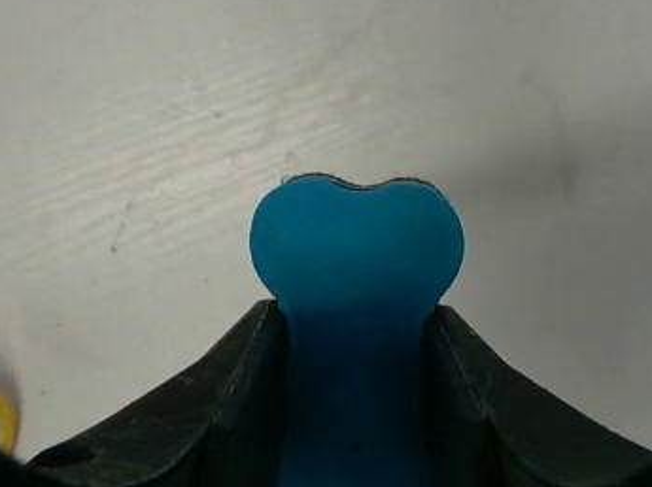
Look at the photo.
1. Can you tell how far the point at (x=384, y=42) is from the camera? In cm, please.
About 25.4 cm
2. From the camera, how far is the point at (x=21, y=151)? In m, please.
About 0.277 m
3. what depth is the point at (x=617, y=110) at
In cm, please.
About 24.7 cm
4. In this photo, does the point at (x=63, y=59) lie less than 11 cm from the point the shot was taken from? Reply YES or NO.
NO
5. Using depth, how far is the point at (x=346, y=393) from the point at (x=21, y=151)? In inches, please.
About 7.6 in
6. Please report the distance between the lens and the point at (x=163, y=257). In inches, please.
About 10.8 in
